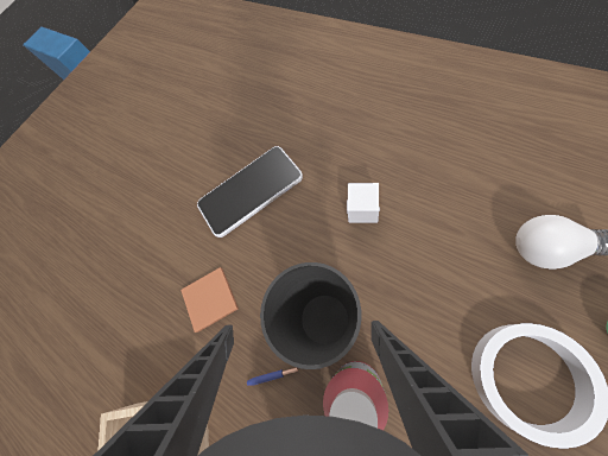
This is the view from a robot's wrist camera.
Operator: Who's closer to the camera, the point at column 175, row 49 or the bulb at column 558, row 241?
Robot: The bulb at column 558, row 241, by the look of it.
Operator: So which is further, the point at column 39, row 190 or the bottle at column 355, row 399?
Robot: The point at column 39, row 190 is the more distant one.
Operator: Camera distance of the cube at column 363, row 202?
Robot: It's 13.0 in away.
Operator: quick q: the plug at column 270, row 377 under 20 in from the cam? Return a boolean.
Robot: True
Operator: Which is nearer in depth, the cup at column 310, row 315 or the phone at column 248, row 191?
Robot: The cup is in front.
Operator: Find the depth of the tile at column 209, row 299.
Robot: Around 14.0 in.
